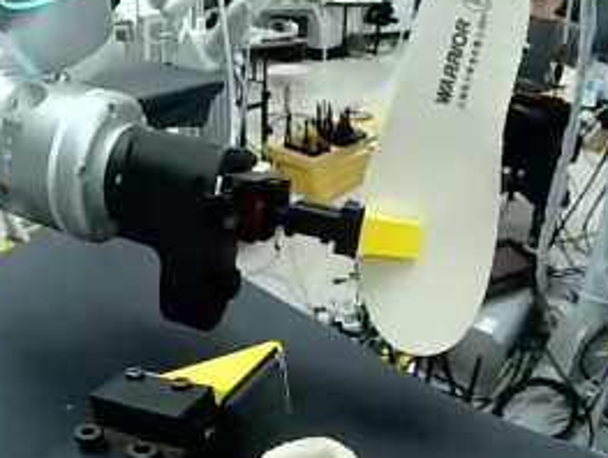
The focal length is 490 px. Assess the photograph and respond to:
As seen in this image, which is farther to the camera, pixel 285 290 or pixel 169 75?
pixel 285 290

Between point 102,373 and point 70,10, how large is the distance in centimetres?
29.9

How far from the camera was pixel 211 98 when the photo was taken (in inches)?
58.04

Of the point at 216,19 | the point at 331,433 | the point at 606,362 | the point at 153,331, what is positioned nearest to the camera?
the point at 331,433

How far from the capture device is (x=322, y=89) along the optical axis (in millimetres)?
4646

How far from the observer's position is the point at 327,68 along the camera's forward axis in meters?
5.543

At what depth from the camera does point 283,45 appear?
2.297m

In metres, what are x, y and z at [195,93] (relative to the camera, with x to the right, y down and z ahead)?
(-0.342, -0.387, 1.412)

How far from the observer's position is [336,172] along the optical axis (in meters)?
2.419

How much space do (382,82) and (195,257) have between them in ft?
16.308

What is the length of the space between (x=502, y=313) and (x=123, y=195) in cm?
106.1

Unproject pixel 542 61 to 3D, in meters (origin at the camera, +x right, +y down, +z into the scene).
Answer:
(0.708, -0.515, 1.297)

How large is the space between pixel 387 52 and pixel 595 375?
20.308ft

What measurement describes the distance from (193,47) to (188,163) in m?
1.814

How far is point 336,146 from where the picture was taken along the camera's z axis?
2.414 m

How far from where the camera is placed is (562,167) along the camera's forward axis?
102.6 centimetres

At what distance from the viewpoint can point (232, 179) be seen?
10.56 inches

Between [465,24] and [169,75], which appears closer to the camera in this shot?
[465,24]

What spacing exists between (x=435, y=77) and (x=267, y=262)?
1.751m

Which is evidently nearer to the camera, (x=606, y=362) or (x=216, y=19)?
(x=606, y=362)

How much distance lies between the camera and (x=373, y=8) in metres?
6.319

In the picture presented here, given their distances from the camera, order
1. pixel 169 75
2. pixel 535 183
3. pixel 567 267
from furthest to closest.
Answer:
pixel 535 183 > pixel 169 75 > pixel 567 267

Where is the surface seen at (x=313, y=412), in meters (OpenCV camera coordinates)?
(0.000, 0.147, 0.377)
